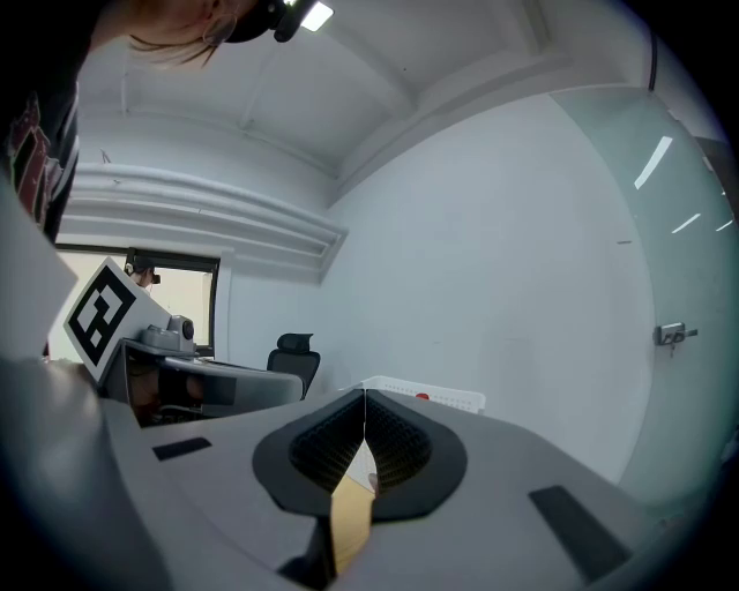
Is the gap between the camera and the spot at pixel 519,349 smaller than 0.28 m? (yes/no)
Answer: no
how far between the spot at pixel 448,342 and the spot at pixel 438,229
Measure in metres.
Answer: 0.70
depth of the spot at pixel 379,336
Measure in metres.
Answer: 1.30
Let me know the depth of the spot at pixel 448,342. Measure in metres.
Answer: 0.94
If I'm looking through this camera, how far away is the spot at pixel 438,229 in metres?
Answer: 1.02
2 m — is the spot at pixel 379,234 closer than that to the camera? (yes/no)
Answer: yes
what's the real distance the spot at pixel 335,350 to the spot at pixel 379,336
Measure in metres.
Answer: 0.59
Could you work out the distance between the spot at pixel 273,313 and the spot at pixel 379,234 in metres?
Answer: 1.21
